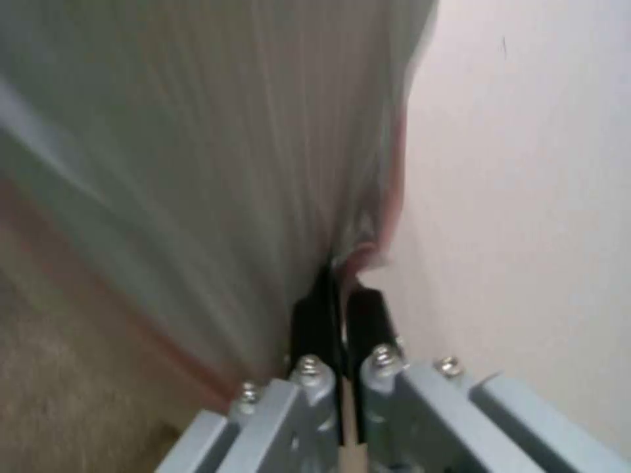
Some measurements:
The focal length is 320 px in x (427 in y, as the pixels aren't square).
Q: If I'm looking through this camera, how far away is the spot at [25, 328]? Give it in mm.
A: 416 millimeters
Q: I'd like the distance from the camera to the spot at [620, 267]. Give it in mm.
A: 458 millimeters
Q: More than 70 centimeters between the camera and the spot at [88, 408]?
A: No
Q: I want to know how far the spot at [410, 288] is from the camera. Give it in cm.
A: 59.7 centimeters
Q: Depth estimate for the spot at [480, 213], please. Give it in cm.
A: 52.8 centimeters
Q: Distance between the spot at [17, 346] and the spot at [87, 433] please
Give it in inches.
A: 5.1 inches
